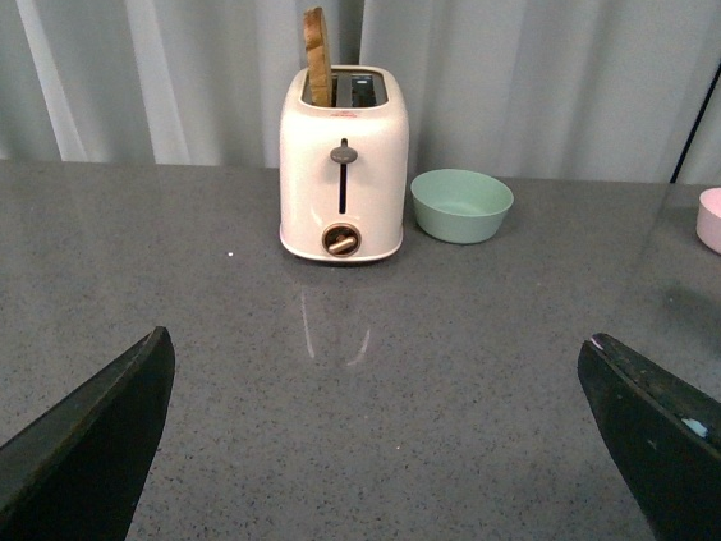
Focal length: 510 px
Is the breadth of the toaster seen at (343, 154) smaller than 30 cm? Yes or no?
Yes.
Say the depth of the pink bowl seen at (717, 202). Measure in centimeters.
60.9 cm.
